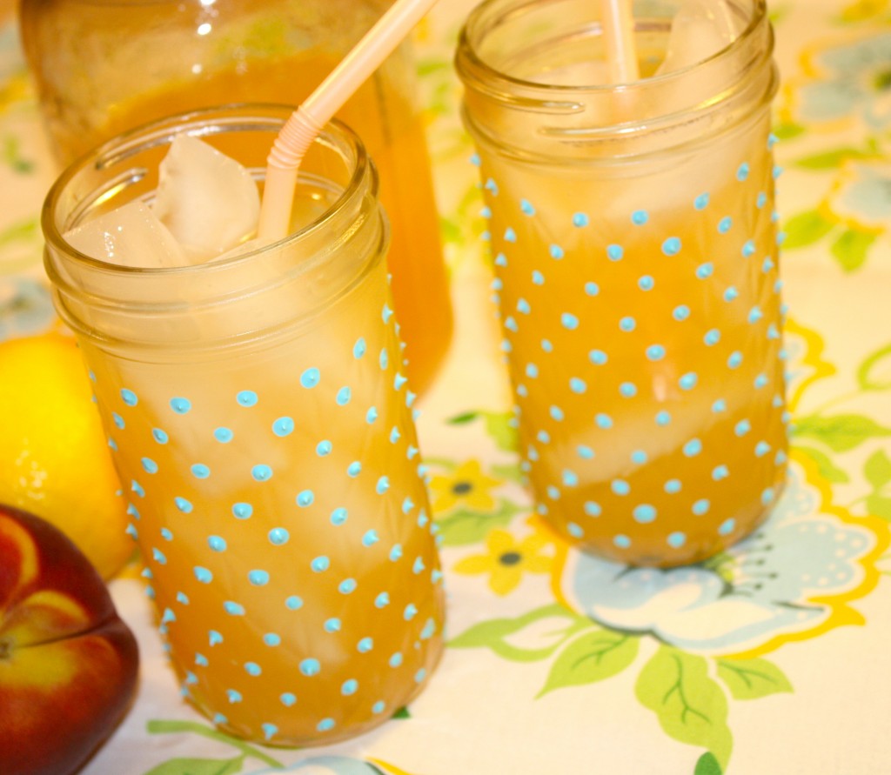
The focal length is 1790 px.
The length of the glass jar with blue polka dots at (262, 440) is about 13.1 centimeters.
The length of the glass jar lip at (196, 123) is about 6.9 centimeters.
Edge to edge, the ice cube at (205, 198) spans 2.1 centimeters.
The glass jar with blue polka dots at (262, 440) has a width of 6.1 centimeters.
